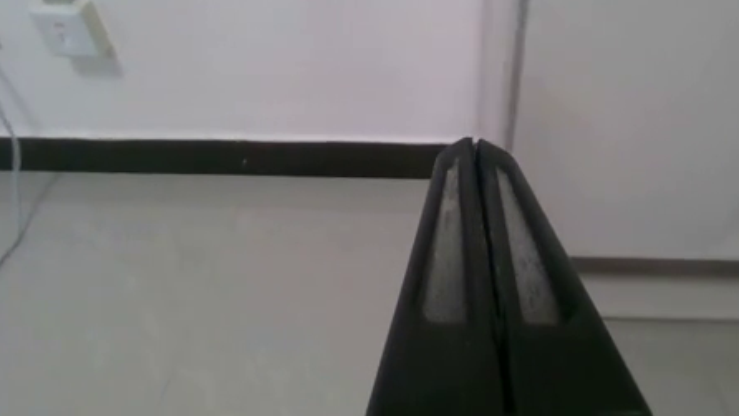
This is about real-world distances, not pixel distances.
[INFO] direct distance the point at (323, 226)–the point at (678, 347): 0.44m
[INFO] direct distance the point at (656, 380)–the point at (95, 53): 0.72m
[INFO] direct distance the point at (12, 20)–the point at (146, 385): 0.45m
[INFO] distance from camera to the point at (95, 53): 0.66m
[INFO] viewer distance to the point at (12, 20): 0.66m
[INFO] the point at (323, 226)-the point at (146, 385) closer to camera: the point at (146, 385)
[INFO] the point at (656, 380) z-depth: 0.54m
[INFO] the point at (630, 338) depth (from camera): 0.57m
